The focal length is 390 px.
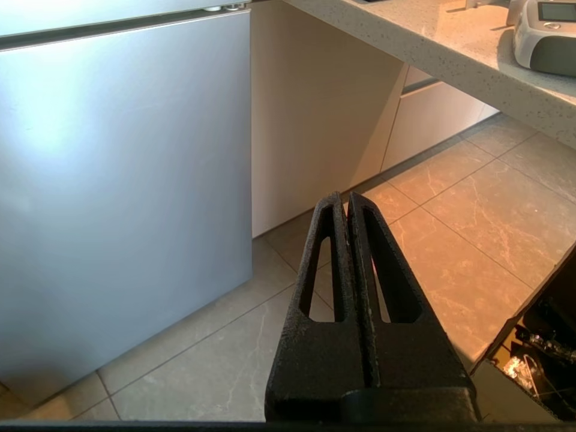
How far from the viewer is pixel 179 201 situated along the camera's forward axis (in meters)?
0.79

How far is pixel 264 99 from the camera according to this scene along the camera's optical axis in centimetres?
87.3

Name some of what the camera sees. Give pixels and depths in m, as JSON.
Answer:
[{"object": "tiled floor", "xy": [455, 240], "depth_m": 1.295}]

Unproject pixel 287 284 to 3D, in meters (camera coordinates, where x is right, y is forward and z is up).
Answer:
(-0.001, 1.148, -0.204)

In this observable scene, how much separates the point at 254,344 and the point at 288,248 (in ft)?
1.08

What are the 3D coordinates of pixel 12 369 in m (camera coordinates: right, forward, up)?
(-0.544, 0.792, -0.305)

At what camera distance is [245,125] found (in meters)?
0.78

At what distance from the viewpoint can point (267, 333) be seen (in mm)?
1047

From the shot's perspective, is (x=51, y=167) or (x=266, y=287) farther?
(x=266, y=287)

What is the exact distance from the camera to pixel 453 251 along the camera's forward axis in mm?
1261

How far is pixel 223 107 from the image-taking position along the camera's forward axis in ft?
2.37

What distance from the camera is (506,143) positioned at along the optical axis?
66.96 inches

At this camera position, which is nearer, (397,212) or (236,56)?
(236,56)

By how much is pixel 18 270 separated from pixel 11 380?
0.991ft

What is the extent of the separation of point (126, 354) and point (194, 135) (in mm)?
622

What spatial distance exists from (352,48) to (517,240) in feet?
2.92

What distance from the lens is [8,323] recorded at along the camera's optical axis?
717 mm
